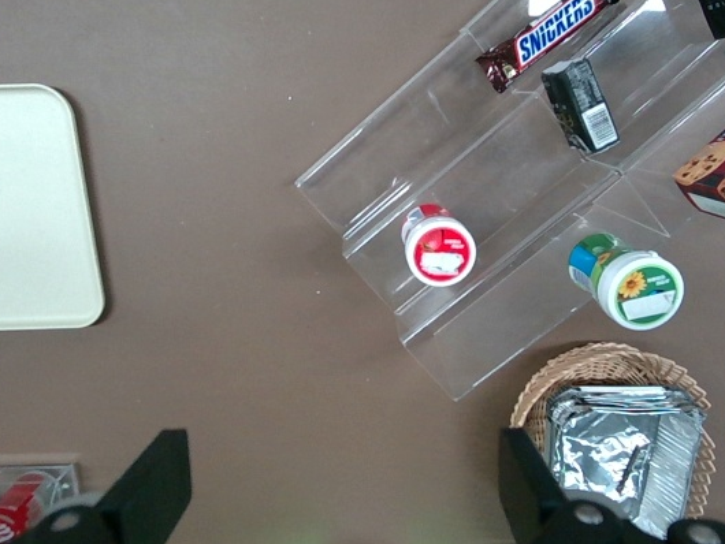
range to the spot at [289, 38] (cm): 52.7
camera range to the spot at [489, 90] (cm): 53.9
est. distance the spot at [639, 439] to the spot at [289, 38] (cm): 56.4
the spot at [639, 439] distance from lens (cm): 60.0
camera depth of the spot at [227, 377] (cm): 64.3
